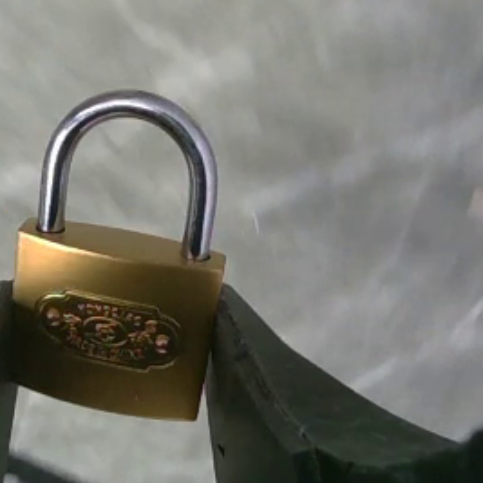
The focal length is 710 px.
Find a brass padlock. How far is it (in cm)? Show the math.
Position in the image: (113, 303)
Edges: (92, 408), (150, 94)
Apparent size = √((150 − 92)² + (408 − 94)²) = 319 px
Physical size ≈ 5.8 cm
Depth = focal length × physical size / apparent size = 710 × 5.8 / 319 = 12.9 cm
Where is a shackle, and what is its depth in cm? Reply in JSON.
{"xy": [125, 104], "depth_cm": 11.8}
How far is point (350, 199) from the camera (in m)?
0.218
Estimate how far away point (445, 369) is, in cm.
24.2
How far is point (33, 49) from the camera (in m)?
0.210
